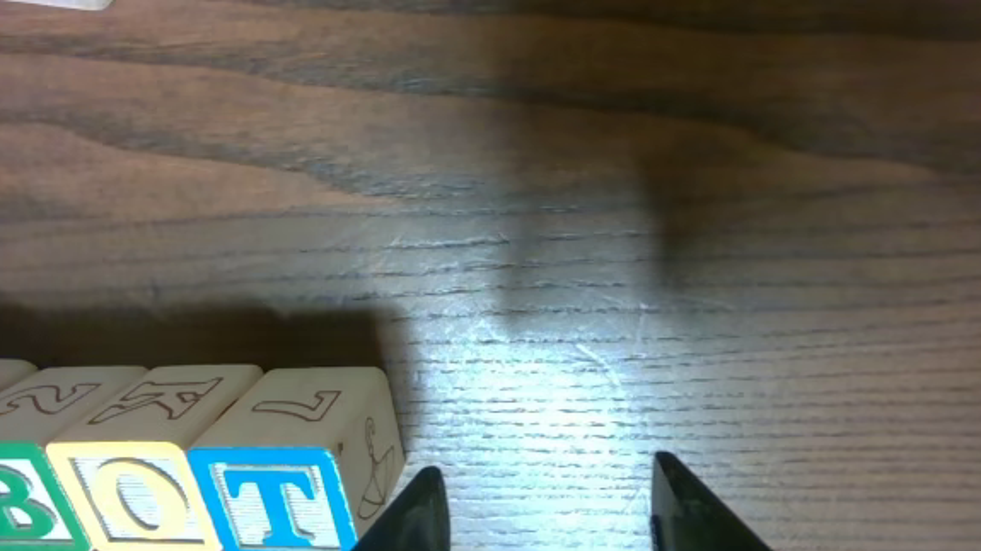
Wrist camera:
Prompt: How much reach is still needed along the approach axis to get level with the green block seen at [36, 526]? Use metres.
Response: 0.014 m

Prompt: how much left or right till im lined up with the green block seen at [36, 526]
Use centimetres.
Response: left 10.5 cm

